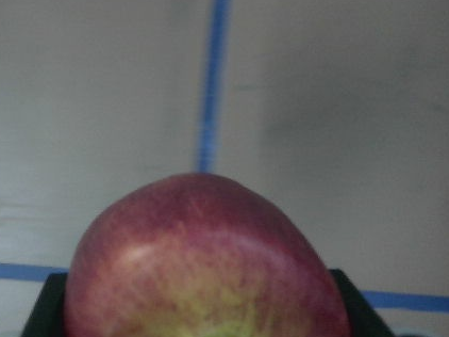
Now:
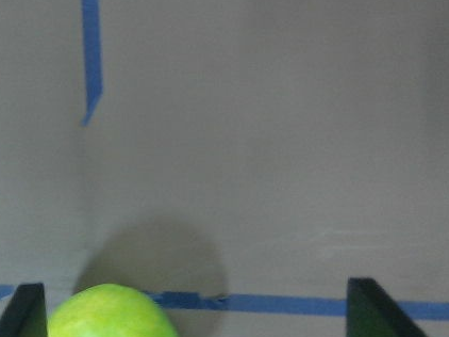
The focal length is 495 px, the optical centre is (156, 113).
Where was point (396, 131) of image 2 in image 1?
[64, 121]
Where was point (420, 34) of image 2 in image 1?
[87, 42]
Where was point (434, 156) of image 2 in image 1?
[93, 144]
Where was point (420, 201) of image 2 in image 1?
[81, 180]
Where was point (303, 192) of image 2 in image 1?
out of view
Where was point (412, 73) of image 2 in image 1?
[79, 73]
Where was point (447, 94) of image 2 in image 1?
[105, 93]
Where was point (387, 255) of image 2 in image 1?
[53, 225]
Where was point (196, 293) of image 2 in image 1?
out of view
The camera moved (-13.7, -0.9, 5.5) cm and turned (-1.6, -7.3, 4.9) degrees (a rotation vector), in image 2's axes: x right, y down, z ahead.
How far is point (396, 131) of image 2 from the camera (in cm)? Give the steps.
Same point in image 1: (64, 121)
Lens distortion: small
Corrected for the turn = (64, 121) rotated by (1.6, 7.3, -4.9) degrees = (128, 112)
Parallax in x = 128 − 396 = -268 px
Pixels from centre = 128 − 156 = -28 px
Depth = (focal length × move right − pixels from centre × move ahead) ÷ parallax = (495 × (-13.7) − (-28) × 5.5) ÷ (-268) = (-6781.5 − (-154)) ÷ (-268) = -6627.5 ÷ (-268) = 24.7 cm
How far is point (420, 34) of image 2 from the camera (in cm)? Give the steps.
Same point in image 1: (87, 42)
Lens distortion: small
Corrected for the turn = (87, 42) rotated by (1.6, 7.3, -4.9) degrees = (144, 32)
Parallax in x = 144 − 420 = -276 px
Pixels from centre = 144 − 156 = -12 px
Depth = (focal length × move right − pixels from centre × move ahead) ÷ parallax = (495 × (-13.7) − (-12) × 5.5) ÷ (-276) = (-6781.5 − (-66)) ÷ (-276) = -6715.5 ÷ (-276) = 24.3 cm
